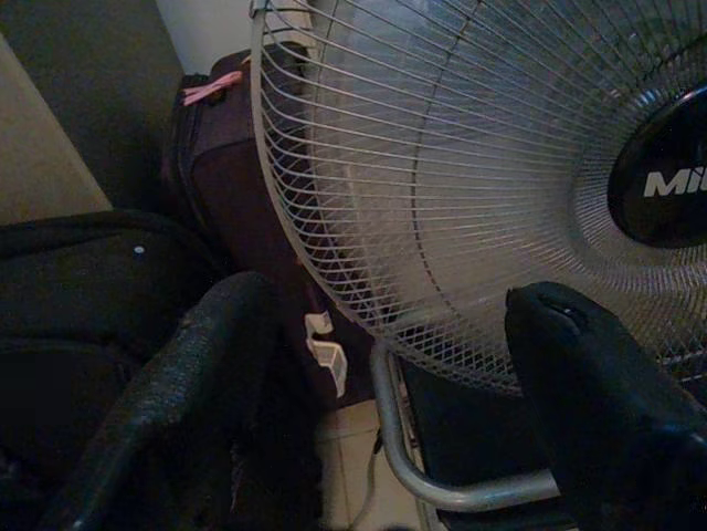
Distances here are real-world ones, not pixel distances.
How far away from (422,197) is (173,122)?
476 millimetres

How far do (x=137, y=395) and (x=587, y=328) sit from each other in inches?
2.71

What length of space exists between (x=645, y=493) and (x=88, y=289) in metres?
0.44

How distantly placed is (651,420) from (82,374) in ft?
1.35

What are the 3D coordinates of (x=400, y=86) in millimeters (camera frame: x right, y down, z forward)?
(21, -84, 213)

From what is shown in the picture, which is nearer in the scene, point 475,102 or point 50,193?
point 475,102

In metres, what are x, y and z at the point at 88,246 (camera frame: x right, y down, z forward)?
(-0.270, -0.019, 0.453)

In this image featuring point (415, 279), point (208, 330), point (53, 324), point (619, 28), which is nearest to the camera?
point (208, 330)

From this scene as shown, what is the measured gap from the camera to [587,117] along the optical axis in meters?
0.21

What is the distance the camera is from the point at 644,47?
0.629 ft

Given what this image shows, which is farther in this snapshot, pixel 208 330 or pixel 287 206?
pixel 287 206

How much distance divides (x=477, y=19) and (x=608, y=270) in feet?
0.52

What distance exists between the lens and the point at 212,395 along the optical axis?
0.217 ft

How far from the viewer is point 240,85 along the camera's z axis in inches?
25.19

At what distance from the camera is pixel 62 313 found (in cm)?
37.7

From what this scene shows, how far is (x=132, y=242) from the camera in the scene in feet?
1.50

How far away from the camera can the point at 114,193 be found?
558mm

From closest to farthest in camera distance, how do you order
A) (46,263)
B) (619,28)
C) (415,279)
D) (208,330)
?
(208,330) → (619,28) → (415,279) → (46,263)

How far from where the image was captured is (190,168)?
527 millimetres

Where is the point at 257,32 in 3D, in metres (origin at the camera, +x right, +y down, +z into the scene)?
(-0.047, -0.111, 0.214)

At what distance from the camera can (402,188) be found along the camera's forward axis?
253 mm

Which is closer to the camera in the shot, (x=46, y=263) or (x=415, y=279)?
(x=415, y=279)

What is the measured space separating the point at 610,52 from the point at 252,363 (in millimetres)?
204
